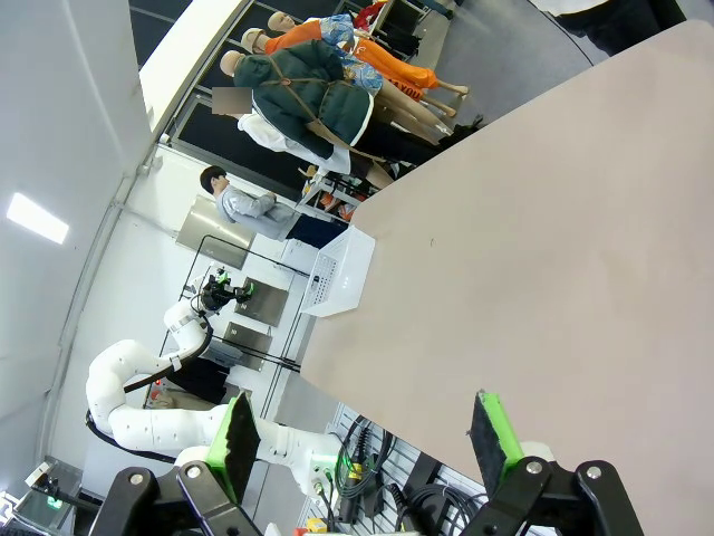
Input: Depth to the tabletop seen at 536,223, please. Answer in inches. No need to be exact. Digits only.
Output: 20
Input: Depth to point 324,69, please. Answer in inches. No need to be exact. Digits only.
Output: 83
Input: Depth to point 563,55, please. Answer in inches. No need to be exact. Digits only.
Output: 76
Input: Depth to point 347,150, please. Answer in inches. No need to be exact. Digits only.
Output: 96
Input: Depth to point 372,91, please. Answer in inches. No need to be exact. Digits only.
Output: 92
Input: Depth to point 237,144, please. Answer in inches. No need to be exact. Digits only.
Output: 162
